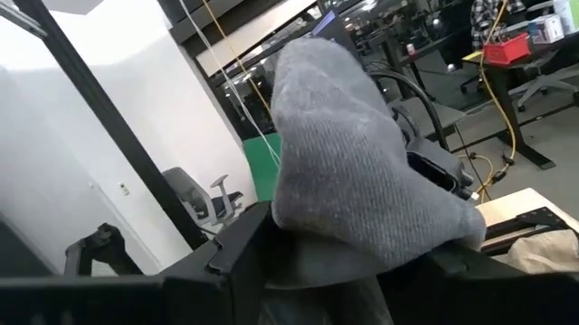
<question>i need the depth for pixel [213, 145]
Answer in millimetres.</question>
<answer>3656</answer>
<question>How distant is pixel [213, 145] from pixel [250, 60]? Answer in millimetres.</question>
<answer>1192</answer>
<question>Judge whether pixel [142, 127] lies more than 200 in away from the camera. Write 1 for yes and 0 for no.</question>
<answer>0</answer>
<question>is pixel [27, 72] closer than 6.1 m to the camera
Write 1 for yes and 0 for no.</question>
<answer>1</answer>
